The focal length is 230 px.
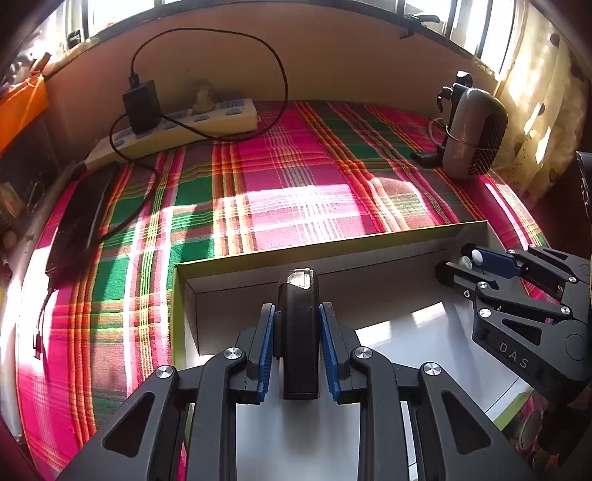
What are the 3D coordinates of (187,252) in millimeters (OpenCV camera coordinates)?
(-79, 1, 153)

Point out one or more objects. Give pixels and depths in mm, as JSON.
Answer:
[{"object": "black charger", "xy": [140, 106], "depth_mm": 195}, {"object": "power strip", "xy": [175, 129], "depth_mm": 224}, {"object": "white cardboard box", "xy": [332, 259], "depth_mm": 137}, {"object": "pink-green plaid cloth", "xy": [296, 178], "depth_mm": 208}]

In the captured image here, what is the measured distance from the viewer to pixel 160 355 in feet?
0.366

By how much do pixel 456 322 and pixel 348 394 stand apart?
0.403ft

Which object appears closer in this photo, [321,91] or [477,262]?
[477,262]

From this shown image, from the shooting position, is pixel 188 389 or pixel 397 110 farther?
pixel 397 110

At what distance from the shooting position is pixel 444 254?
0.165m

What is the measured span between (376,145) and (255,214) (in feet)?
0.647

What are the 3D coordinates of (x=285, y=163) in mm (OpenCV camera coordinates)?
(-11, -90, 222)

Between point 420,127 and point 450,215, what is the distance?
256 mm

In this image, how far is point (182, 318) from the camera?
10.4cm

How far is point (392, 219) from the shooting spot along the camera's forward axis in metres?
0.186

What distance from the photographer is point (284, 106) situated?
30.2cm

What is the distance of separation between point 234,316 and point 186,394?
69 millimetres

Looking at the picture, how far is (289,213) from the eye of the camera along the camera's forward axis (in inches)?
7.06

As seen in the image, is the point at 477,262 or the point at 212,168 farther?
the point at 212,168

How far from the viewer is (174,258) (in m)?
0.149

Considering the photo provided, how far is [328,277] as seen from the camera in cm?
14.7
